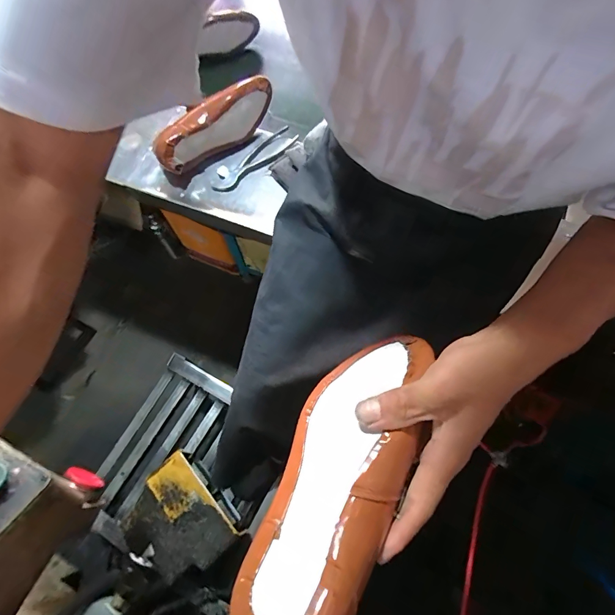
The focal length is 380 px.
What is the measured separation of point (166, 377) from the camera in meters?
1.061

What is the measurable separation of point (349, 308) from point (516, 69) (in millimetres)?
311

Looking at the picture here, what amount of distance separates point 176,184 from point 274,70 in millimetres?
404

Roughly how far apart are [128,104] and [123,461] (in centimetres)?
101.0

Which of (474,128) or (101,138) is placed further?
(474,128)

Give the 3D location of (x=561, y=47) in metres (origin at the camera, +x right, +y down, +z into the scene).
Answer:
(0.144, -0.147, 0.214)

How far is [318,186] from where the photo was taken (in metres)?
0.515

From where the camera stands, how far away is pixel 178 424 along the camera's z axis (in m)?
1.028

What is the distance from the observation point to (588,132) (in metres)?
0.244

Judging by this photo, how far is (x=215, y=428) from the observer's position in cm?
101.8

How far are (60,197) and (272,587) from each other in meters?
0.256

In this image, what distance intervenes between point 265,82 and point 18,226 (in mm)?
672

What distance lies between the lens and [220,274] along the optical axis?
1447 millimetres

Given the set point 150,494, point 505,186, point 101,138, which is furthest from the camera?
point 150,494

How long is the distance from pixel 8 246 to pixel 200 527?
2.566 ft

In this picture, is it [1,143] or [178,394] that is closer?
[1,143]

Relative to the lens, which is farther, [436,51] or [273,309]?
[273,309]

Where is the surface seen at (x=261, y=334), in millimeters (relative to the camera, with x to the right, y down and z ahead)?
(-62, 36, 512)

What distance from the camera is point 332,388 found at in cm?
32.1

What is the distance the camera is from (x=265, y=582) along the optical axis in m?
0.236

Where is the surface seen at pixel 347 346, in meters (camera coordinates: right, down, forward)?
(0.051, 0.050, 0.486)

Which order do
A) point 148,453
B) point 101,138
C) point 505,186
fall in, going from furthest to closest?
point 148,453, point 505,186, point 101,138

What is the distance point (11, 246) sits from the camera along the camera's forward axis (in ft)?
0.603
